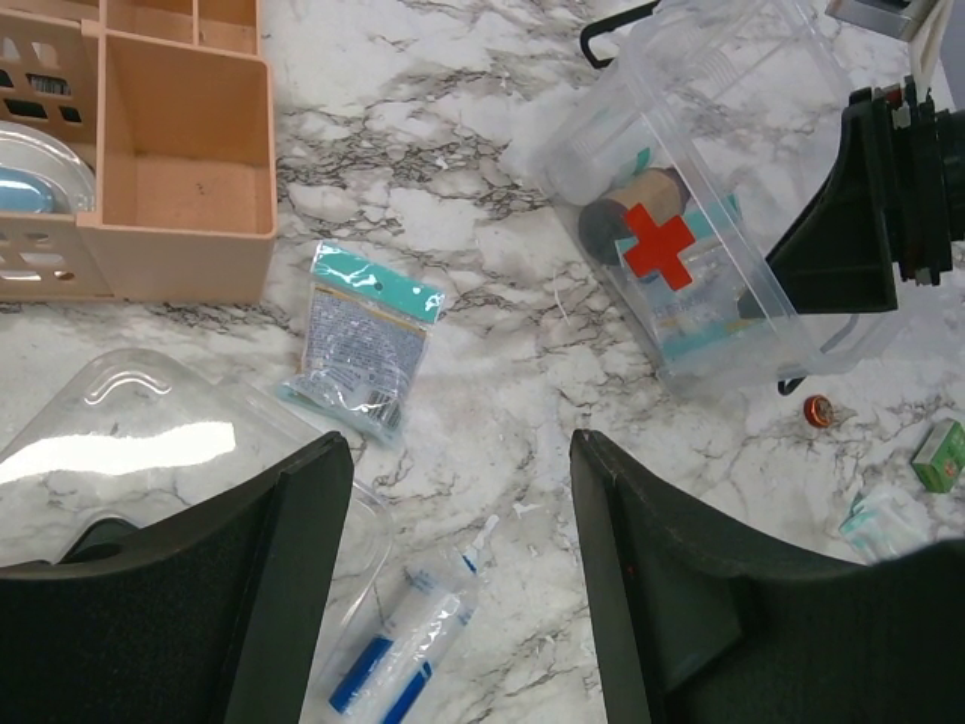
When swapping the red cross and the teal-topped packet at 373,315, which object travels toward the right of the frame: the red cross or the teal-topped packet at 373,315?
Options: the teal-topped packet | the red cross
the teal-topped packet

On a mirror-reversed display of this view, which side of the teal-topped packet at 373,315 would the red cross show up on, right or left?
Options: right | left
left

